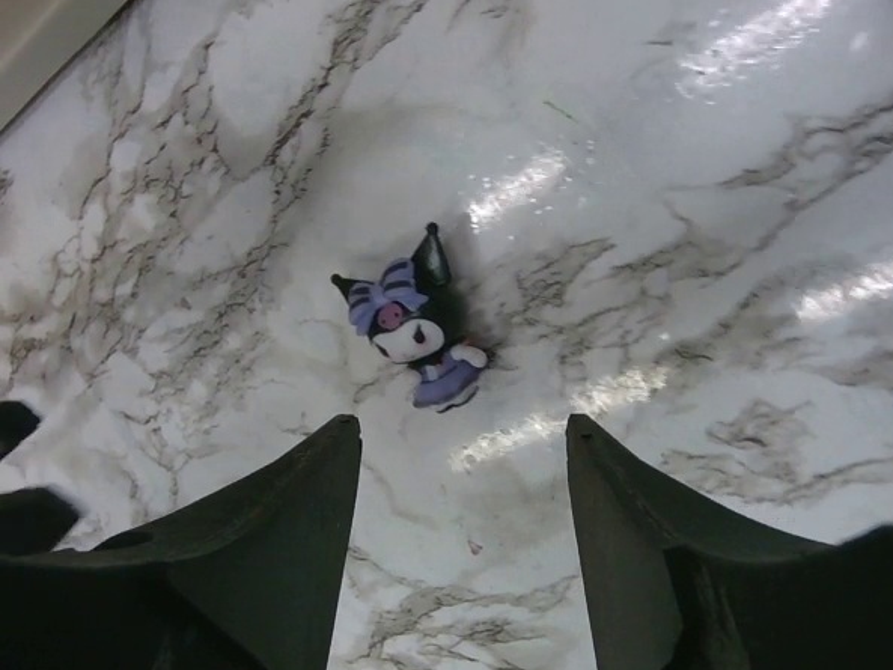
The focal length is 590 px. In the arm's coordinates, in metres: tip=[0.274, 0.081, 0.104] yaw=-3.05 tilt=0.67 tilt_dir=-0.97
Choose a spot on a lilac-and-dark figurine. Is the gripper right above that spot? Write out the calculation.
Lilac-and-dark figurine: pixel (410, 312)
Going straight down, the gripper lands at: (554, 338)
Offset right in the image ≈ -0.045 m
Offset up in the image ≈ 0.014 m
Image right, in the arm's axes = (cos(yaw), sin(yaw)) = (cos(-3.05), sin(-3.05)) = (-0.996, -0.091)
Image up, in the arm's axes = (-sin(yaw), cos(yaw)) = (0.091, -0.996)
Move = offset right · image right + offset up · image up = -0.045 · (-0.996, -0.091) + 0.014 · (0.091, -0.996) = (0.046, -0.010) m
Goal = tip + move = (0.274, 0.081) + (0.046, -0.010) = (0.320, 0.071) m
Distance to move = √(0.046² + (-0.010)²) = 0.047 m
Lined up (within 0.02 m)? 0.047 ≥ 0.02, so no
